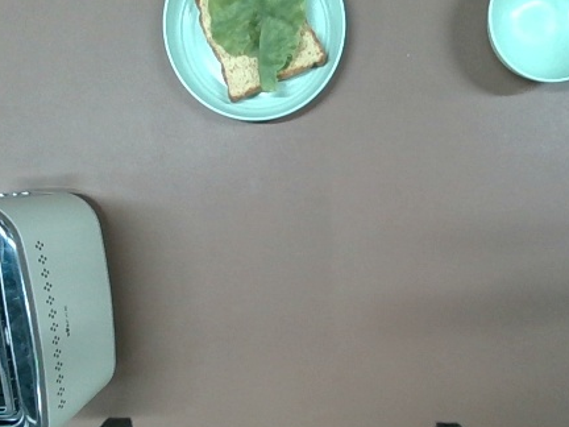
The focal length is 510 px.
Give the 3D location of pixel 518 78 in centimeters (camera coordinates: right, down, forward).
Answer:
(26.3, -15.1, 57.0)

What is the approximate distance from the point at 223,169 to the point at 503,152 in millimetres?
326

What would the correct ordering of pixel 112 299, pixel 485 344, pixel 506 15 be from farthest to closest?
pixel 112 299 → pixel 485 344 → pixel 506 15

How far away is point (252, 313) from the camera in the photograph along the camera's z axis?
625 mm

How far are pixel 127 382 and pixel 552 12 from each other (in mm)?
664

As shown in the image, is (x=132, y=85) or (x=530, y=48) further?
(x=132, y=85)

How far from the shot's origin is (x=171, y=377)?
0.643m

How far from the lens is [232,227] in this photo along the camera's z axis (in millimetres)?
618

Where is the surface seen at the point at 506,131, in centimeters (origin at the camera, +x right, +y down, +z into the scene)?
(25.3, -9.4, 57.6)

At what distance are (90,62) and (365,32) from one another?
0.318 m

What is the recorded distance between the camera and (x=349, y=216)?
1.977 ft

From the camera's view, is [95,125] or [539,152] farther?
[95,125]

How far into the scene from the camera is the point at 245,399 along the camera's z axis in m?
0.636

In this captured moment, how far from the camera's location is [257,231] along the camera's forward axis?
0.616 m

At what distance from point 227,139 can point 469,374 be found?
0.410m

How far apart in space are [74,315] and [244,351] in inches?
8.02

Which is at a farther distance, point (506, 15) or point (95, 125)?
point (95, 125)

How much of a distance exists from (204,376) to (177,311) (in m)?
0.090

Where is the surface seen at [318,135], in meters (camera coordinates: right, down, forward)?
(0.039, -0.090, 0.599)

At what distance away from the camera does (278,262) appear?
2.022 feet

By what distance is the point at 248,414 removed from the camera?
63.7 cm

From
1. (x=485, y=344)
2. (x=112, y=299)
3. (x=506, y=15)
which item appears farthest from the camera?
(x=112, y=299)

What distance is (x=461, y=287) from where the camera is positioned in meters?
0.596
